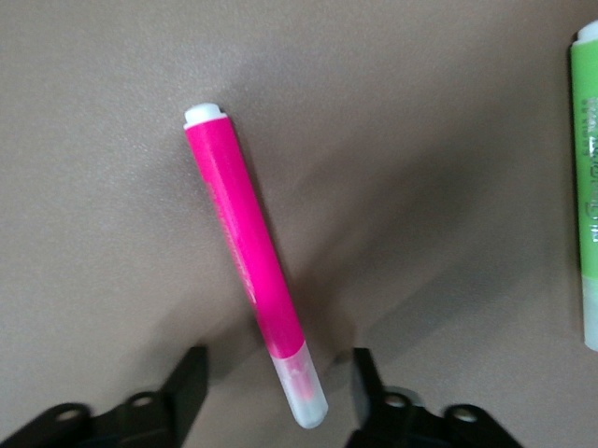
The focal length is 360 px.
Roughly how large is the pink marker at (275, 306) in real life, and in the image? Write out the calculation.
Physical size ≈ 13.8 cm
Edges: (199, 104), (319, 423)
Size in pixels = √((319 - 199)² + (423 - 104)²) = 341 px
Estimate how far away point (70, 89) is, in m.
0.124
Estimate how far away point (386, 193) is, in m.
0.142
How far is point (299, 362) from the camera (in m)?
0.147
